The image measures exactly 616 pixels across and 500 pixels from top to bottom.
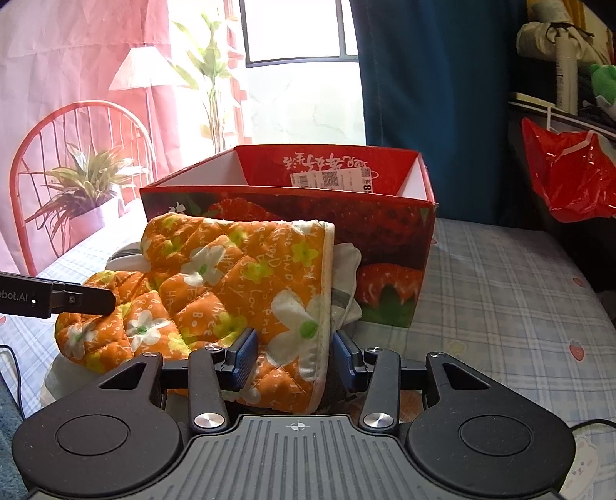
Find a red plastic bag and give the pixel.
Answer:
(570, 181)

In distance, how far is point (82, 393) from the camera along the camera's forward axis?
0.181ft

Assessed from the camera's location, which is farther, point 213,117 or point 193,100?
point 213,117

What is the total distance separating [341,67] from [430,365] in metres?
2.172

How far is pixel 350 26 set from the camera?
1.533 m

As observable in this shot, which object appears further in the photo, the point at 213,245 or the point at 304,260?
the point at 213,245

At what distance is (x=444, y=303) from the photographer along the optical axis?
0.944 feet

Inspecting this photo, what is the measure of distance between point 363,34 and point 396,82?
111 millimetres

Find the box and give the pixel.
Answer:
[289, 215]

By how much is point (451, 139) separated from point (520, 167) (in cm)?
15.4

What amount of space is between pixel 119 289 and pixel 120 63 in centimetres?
64.5

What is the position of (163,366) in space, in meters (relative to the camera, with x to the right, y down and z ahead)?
(-0.043, 0.032, 0.084)

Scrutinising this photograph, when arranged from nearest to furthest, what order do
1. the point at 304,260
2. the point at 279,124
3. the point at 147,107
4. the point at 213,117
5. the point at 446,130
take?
the point at 304,260 → the point at 446,130 → the point at 147,107 → the point at 213,117 → the point at 279,124

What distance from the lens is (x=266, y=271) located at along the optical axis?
184 millimetres

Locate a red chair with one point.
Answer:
(58, 154)

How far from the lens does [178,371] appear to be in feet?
0.274

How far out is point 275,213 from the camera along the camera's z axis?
244 mm

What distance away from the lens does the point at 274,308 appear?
167 mm

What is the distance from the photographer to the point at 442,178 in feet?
1.540

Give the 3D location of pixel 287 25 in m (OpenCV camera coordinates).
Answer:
(-0.054, -1.809, 1.570)

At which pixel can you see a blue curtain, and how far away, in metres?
(431,96), 0.390 metres
